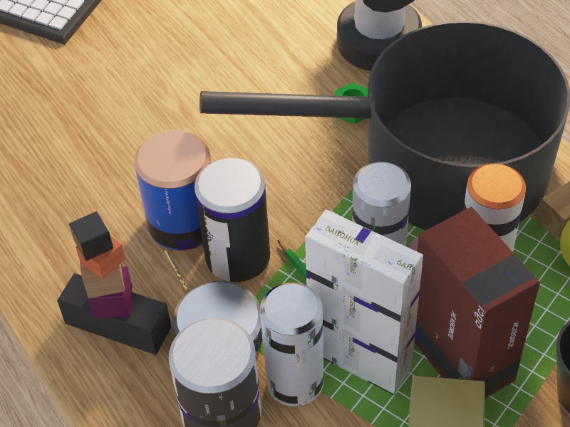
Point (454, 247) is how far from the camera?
Close to 97.0 cm.
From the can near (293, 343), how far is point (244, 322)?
Estimated: 12.0 cm.
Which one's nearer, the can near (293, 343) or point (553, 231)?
The can near (293, 343) is nearer.
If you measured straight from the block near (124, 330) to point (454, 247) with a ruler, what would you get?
Best guess: 32.9 cm.
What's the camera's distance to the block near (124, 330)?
Looks like 109.2 cm.
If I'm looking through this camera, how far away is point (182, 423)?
I'd say 105.5 cm.
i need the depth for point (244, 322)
I'd estimate 108.5 cm.
